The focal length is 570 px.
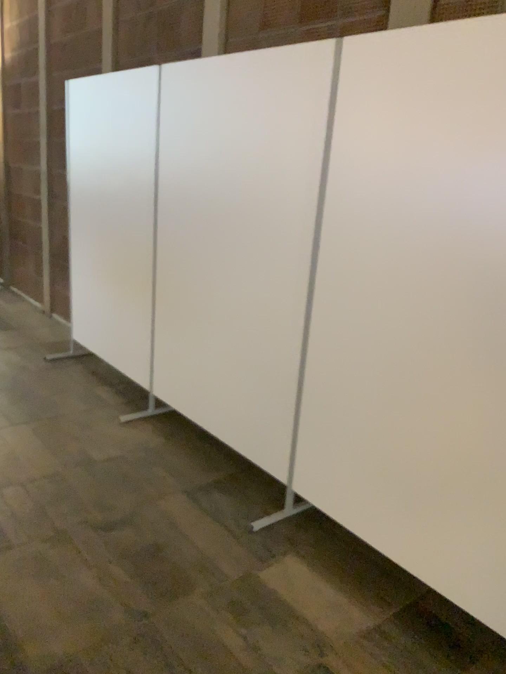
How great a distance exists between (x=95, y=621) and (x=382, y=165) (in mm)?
1792

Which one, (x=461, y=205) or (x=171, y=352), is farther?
(x=171, y=352)

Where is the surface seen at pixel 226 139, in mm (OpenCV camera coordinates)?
(-123, -876, 2545)

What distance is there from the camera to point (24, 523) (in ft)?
7.67

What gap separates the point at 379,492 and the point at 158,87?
7.30 ft

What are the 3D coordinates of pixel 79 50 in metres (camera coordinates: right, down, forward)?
(-1.32, -2.15, 4.29)

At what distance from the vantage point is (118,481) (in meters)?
2.69

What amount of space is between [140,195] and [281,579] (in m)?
2.16

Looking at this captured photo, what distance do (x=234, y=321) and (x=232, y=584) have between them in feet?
3.75

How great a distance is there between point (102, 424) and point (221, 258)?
126cm

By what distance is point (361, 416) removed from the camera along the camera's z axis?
2125mm

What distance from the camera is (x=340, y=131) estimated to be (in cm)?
204

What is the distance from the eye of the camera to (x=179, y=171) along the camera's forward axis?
9.39ft

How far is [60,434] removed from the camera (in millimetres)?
3102

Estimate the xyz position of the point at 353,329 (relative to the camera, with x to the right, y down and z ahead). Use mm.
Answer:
(367, -22, 2105)

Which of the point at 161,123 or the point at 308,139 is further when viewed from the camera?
the point at 161,123

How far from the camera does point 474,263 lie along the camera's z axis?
5.55 ft

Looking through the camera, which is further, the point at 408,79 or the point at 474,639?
the point at 474,639

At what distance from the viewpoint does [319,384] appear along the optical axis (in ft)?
7.50

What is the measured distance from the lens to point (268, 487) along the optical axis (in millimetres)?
2734

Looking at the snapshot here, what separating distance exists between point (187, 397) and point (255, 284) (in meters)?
0.89

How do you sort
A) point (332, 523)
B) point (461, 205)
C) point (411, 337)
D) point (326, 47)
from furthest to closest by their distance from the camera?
1. point (332, 523)
2. point (326, 47)
3. point (411, 337)
4. point (461, 205)

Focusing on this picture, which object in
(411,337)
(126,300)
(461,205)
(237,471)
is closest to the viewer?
(461,205)
